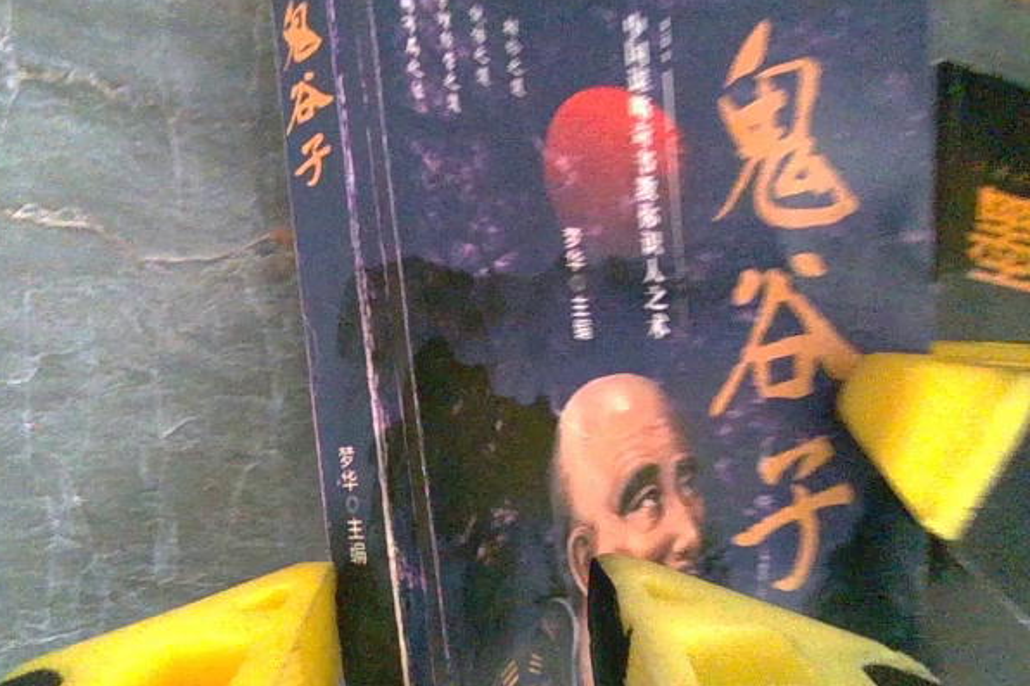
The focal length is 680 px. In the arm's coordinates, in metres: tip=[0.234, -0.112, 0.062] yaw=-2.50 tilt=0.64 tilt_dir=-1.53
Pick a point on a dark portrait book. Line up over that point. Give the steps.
Dark portrait book: pixel (609, 180)
Where the gripper would land: (445, 570)
Error right in the picture ~ 0.037 m
Error up in the picture ~ 0.068 m
Picture right, in the arm's axes = (cos(yaw), sin(yaw)) = (cos(-2.50), sin(-2.50)) = (-0.801, -0.598)
Picture up, in the arm's axes = (-sin(yaw), cos(yaw)) = (0.598, -0.801)
Move = error right * picture right + error up * picture up = 0.037 * (-0.801, -0.598) + 0.068 * (0.598, -0.801) = (0.011, -0.077) m
New position = tip + move = (0.234, -0.112) + (0.011, -0.077) = (0.245, -0.189) m
Length of the move = sqrt(0.011**2 + (-0.077)**2) = 0.078 m
Already lined up (within 0.02 m)? 0.078 >= 0.02, so no
